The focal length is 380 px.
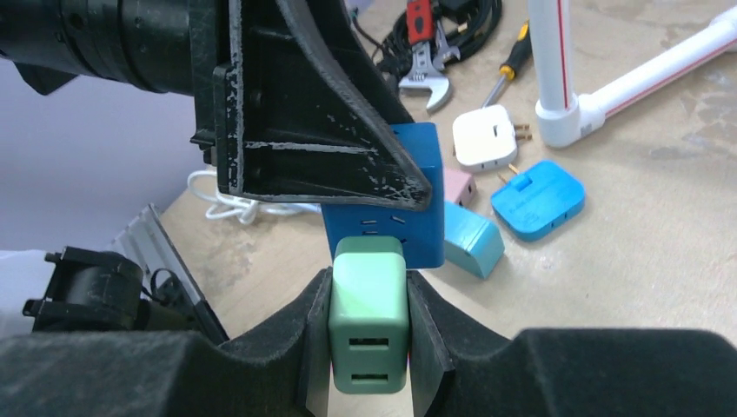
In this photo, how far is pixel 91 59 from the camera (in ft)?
0.520

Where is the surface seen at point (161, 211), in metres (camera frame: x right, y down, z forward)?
(-0.352, -0.004, 0.616)

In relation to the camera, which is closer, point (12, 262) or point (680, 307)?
point (680, 307)

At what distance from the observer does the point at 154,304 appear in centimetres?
38.1

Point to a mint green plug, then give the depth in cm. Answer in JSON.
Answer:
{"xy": [368, 321], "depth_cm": 11.3}

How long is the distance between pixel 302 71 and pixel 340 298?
8.3 cm

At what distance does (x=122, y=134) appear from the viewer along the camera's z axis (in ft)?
1.780

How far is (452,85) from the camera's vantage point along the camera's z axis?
1.495 ft

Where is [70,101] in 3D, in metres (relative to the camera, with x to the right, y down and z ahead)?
(-0.401, -0.149, 0.491)

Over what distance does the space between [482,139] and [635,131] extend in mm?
128

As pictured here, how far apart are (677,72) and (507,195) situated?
17.5 centimetres

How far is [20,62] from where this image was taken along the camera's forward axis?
17.3 cm

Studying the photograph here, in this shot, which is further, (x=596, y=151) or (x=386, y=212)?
(x=596, y=151)

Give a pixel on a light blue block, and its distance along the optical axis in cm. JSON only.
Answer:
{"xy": [473, 238], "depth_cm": 27.9}

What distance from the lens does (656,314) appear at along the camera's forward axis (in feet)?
0.808

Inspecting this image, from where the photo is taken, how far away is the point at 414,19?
20.70 inches

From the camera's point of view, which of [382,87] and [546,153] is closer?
[382,87]

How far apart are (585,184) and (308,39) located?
27.7 cm

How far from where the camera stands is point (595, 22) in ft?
1.351
